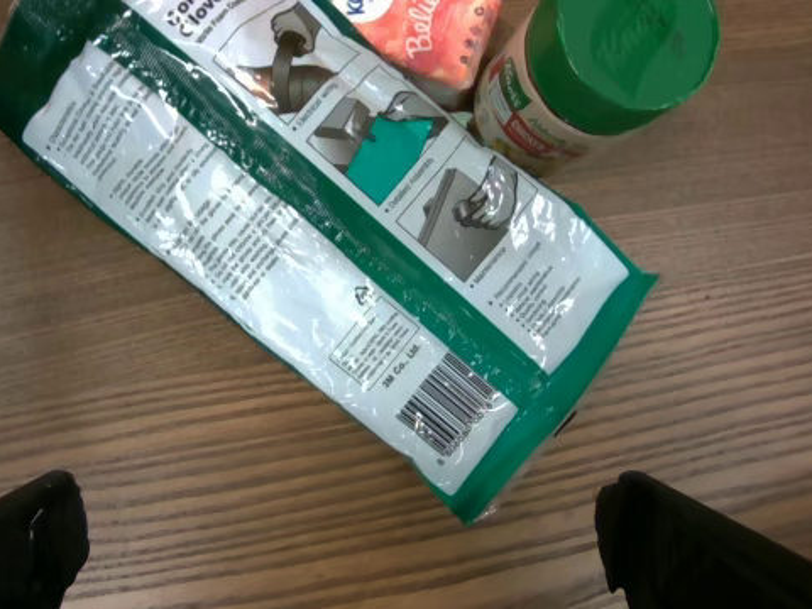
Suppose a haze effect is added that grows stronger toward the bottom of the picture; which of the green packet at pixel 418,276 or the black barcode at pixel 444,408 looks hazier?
the black barcode

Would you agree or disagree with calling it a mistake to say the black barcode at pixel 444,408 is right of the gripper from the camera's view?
disagree

